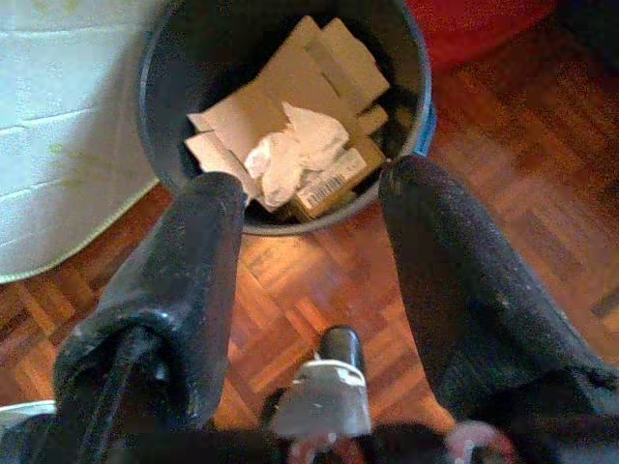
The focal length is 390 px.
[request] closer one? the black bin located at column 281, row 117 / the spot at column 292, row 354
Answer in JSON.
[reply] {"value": "black bin located at column 281, row 117"}
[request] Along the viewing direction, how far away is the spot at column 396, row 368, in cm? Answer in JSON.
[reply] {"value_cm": 62.4}
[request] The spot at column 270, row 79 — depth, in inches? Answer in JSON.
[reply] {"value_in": 20.1}
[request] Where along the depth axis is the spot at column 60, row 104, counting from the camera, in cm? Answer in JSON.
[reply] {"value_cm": 41.1}
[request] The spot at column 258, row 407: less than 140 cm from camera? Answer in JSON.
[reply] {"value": true}
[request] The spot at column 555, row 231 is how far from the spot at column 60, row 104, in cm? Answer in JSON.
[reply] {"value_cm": 69.7}
